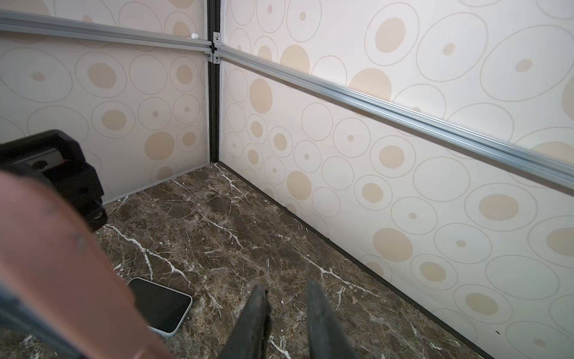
In camera coordinates, the surface at (424, 316) has a depth of 538 mm.
Along the camera's viewing axis, the surface at (305, 149) is 653 mm out.
Measured from the camera, the surface at (491, 250) is 446 mm away.
The distance from the camera to the surface at (437, 12) is 375 mm.
